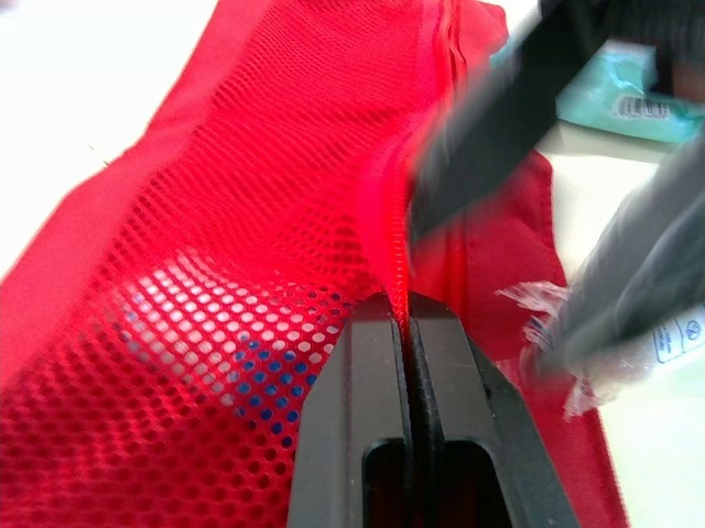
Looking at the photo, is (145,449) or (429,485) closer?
(429,485)

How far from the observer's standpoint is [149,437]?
0.301 feet

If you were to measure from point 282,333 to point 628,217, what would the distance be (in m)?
0.08

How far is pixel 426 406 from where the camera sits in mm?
62

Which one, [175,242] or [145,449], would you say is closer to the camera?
[145,449]

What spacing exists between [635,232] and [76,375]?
12.3 centimetres

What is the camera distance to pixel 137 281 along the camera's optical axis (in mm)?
121

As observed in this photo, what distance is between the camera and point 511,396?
6.3cm

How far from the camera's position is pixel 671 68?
10.7 centimetres

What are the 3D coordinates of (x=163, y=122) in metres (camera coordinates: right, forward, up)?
(-0.085, 0.190, 0.064)

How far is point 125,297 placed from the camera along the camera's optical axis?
11.7 centimetres

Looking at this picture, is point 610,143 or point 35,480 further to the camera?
point 610,143

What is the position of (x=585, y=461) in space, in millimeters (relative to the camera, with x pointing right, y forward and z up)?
(57, 104, -48)

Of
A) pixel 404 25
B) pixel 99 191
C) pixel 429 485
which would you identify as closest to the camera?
pixel 429 485

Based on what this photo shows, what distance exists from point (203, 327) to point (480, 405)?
7.3cm

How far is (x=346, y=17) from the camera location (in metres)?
0.23

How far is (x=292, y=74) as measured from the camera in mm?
204

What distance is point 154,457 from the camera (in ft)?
0.29

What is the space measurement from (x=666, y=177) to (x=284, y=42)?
8.03 inches

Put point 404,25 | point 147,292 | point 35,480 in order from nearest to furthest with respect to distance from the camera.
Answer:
point 35,480
point 147,292
point 404,25

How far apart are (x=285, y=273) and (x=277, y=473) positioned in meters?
0.05

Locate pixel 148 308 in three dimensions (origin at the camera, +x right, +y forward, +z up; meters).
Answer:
(-0.054, 0.113, -0.011)

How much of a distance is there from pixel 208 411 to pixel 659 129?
0.21 m
